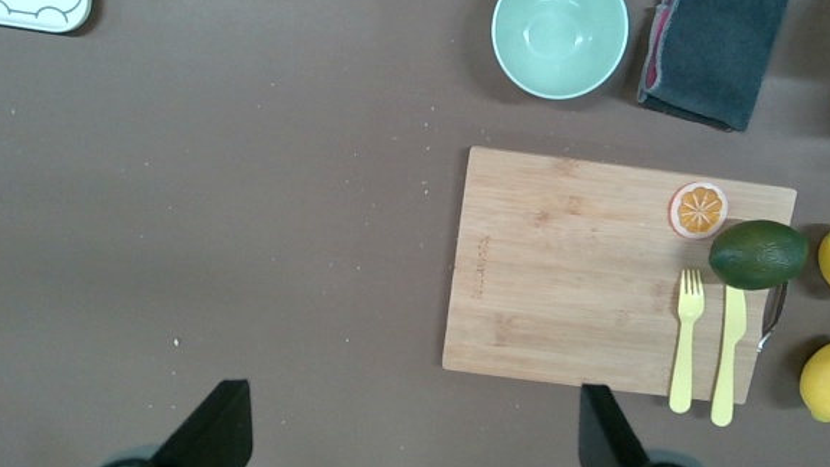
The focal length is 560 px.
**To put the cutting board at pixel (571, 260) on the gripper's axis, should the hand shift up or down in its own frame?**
down

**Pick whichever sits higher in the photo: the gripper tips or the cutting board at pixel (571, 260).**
the cutting board at pixel (571, 260)

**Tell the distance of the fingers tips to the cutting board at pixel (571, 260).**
roughly 42.2 centimetres

